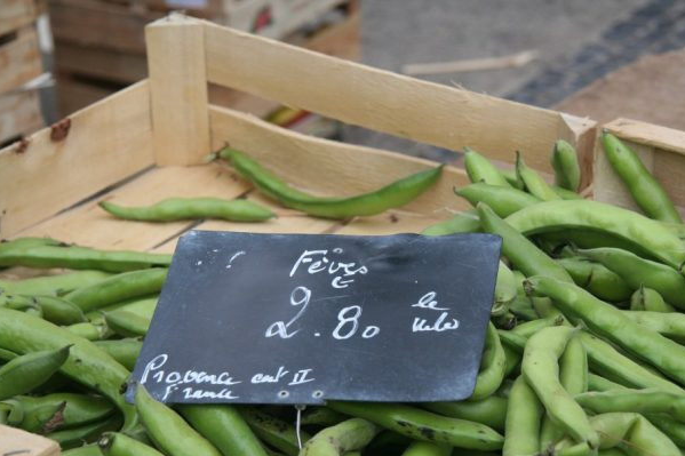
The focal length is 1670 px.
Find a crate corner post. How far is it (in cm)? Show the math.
Position in the image: (178, 90)
Edge pixels: (174, 13), (182, 165)
Size in pixels = √((182 − 174)² + (165 − 13)²) = 152 px
Physical size ≈ 12.0 cm
Distance from the camera = focal length × physical size ÷ size in pixels = 1670 × 12.0 ÷ 152 = 131.8 cm
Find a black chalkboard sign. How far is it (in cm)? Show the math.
Position in the image: (318, 320)
Edge pixels: (150, 330), (490, 306)
Size in pixels = √((490 − 150)² + (330 − 306)²) = 341 px
Physical size ≈ 19.6 cm
Distance from the camera = focal length × physical size ÷ size in pixels = 1670 × 19.6 ÷ 341 = 96.0 cm
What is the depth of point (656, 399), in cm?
88.9
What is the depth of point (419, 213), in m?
1.248
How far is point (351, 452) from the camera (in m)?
0.905
